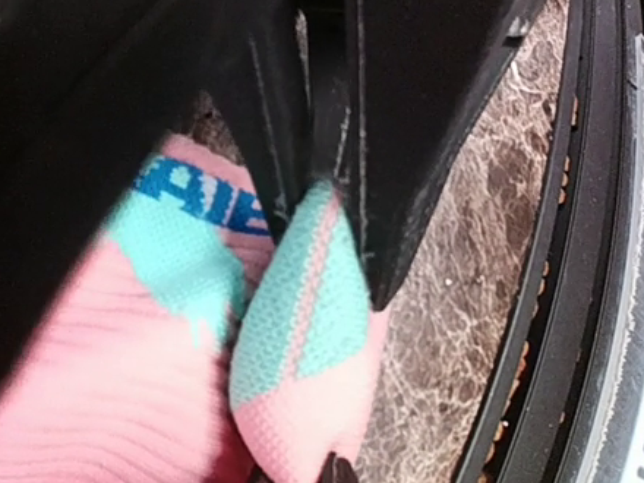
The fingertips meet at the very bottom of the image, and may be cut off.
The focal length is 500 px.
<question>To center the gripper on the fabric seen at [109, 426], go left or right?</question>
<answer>For the fabric seen at [109, 426], it's left.</answer>
